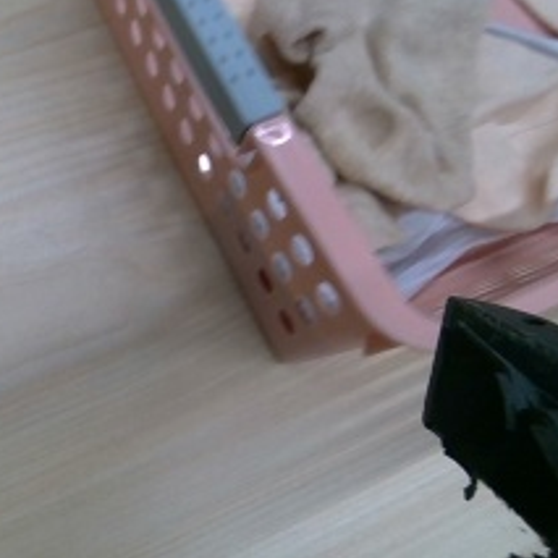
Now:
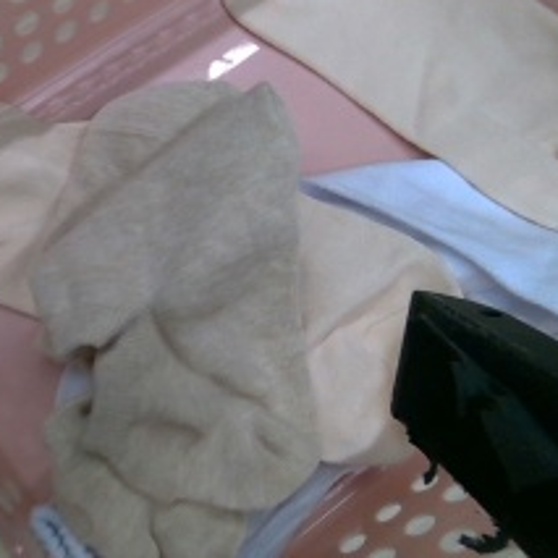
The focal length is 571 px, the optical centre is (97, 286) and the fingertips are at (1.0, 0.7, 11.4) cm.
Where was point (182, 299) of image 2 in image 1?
[398, 19]
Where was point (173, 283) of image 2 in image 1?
[392, 8]
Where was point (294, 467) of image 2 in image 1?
[458, 185]
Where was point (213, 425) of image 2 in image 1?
[403, 125]
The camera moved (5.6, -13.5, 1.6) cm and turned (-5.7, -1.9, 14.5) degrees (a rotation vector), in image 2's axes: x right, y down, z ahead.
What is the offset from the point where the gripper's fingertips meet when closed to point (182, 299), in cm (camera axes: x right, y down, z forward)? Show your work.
In image 1: (398, 19)
Lens distortion: small
Without the rotation = (398, 19) rotated by (5.7, 1.9, -14.5) degrees = (351, -135)
Disparity in y = -135 - 299 = -434 px
Pixels from centre = -135 - 286 = -421 px
Depth = (focal length * move down - pixels from centre * move ahead) / disparity = (571 * (-13.5) - (-421) * 1.6) / (-434) = (-7708.5 - (-673.6)) / (-434) = -7034.9 / (-434) = 16.2 cm
Right of the camera = (x - centre x) * depth / focal length = (182 - 97) * 16.2 / 571 = 2.4 cm
Down from the camera = (y - centre y) * depth / focal length = (299 - 286) * 16.2 / 571 = 0.4 cm
Offset = (right, down, depth) - fingertips = (2.4, 0.4, 16.2) - (1.0, 0.7, 11.4) = (1.4, -0.3, 4.8) cm
Between the fingers? no
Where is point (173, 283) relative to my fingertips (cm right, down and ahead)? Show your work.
In image 1: (392, 8)
Lens distortion: small
Without the rotation = (392, 8) rotated by (5.7, 1.9, -14.5) degrees = (342, -146)
Disparity in y = -146 - 283 = -429 px
Pixels from centre = -146 - 286 = -432 px
Depth = (focal length * move down - pixels from centre * move ahead) / disparity = (571 * (-13.5) - (-432) * 1.6) / (-429) = (-7708.5 - (-691.2)) / (-429) = -7017.3 / (-429) = 16.4 cm
Right of the camera = (x - centre x) * depth / focal length = (173 - 97) * 16.4 / 571 = 2.2 cm
Down from the camera = (y - centre y) * depth / focal length = (283 - 286) * 16.4 / 571 = -0.1 cm
Offset = (right, down, depth) - fingertips = (2.2, -0.1, 16.4) - (1.0, 0.7, 11.4) = (1.2, -0.8, 5.0) cm
Between the fingers? no
